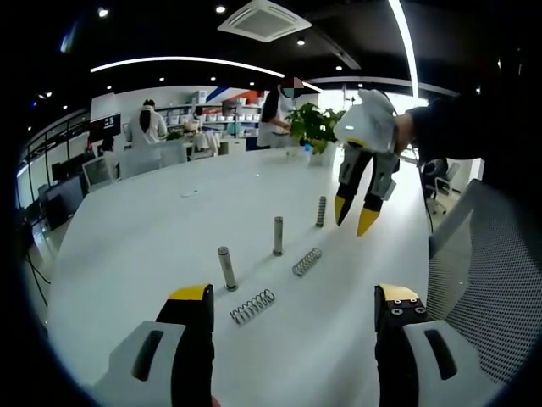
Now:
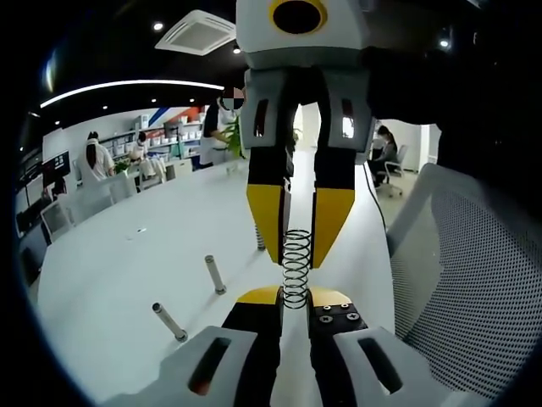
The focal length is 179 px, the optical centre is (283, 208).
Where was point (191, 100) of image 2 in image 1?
[251, 83]
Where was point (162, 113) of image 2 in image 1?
[220, 91]
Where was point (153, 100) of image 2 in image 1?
[212, 78]
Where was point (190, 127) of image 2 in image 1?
[248, 109]
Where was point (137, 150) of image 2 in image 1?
[192, 123]
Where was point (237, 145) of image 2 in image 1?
[299, 133]
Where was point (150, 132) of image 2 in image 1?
[207, 108]
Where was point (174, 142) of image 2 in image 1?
[230, 120]
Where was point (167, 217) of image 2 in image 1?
[225, 185]
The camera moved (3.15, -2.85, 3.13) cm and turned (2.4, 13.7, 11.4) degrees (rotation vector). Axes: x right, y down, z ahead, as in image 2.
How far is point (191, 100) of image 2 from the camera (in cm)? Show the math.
In image 1: (251, 83)
Lens distortion: too large to triangulate
Depth ≈ 340.8 cm
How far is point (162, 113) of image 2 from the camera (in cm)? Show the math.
In image 1: (220, 91)
Lens distortion: too large to triangulate
Depth ≈ 295.1 cm
